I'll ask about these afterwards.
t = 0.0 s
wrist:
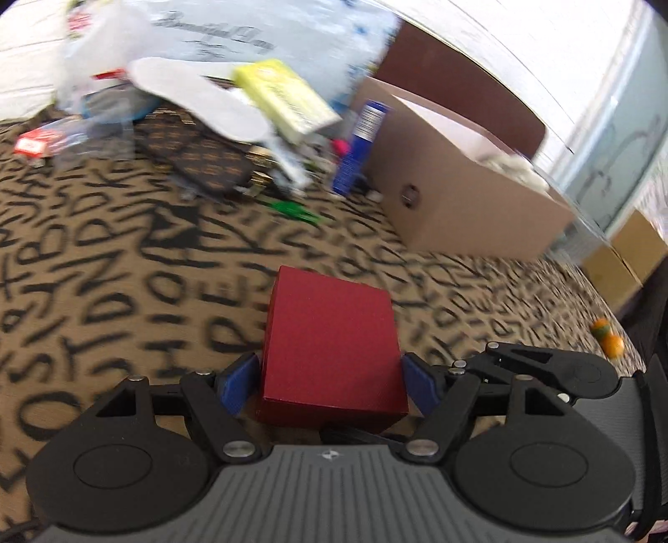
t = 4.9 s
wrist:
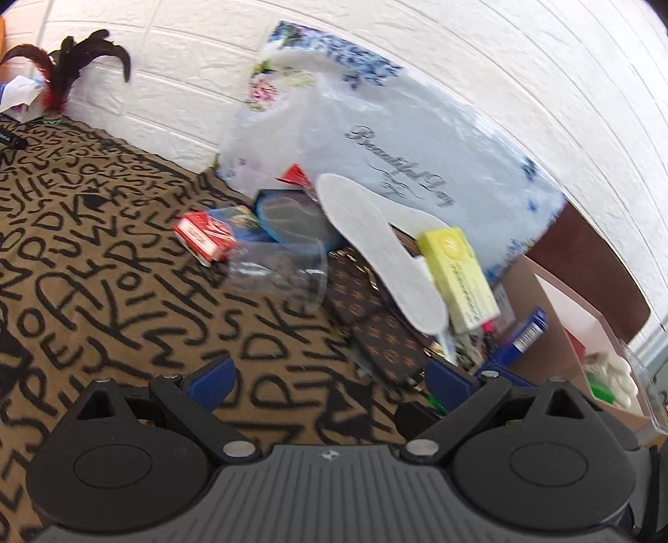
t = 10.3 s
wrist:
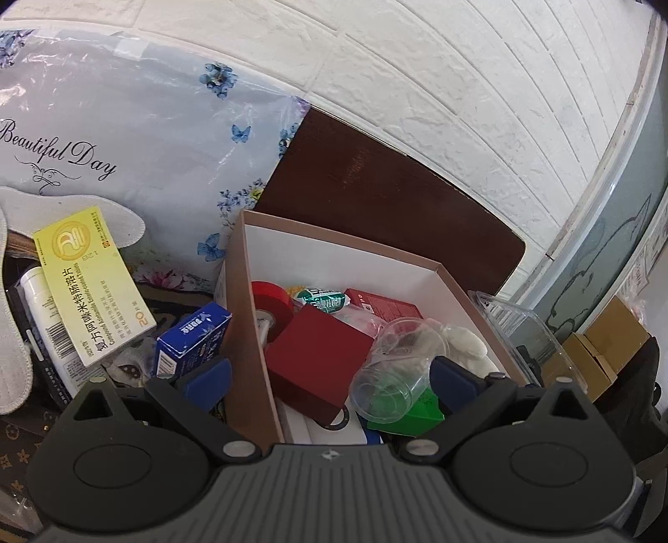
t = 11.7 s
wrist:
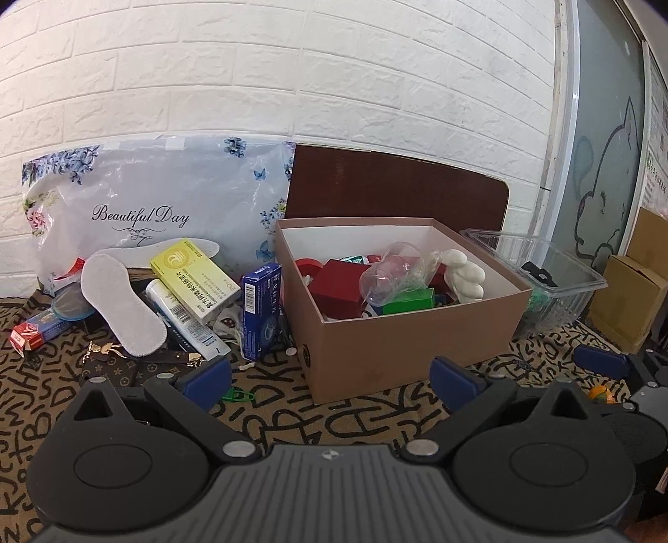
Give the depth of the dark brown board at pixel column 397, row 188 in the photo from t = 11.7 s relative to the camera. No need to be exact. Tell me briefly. 52 centimeters or so.
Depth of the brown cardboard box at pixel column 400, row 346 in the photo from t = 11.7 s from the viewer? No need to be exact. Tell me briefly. Maybe 31 centimeters.
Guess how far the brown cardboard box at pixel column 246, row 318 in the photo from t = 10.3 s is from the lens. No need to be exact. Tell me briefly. Maybe 21 centimeters.
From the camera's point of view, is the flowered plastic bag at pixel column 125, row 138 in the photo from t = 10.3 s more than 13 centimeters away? Yes
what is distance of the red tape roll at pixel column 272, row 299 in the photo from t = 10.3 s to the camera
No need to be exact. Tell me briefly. It's about 29 centimeters away.
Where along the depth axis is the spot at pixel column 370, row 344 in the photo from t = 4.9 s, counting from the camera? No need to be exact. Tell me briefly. 27 centimeters or so.
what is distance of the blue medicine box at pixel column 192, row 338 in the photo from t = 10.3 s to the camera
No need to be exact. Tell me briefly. 16 centimeters.
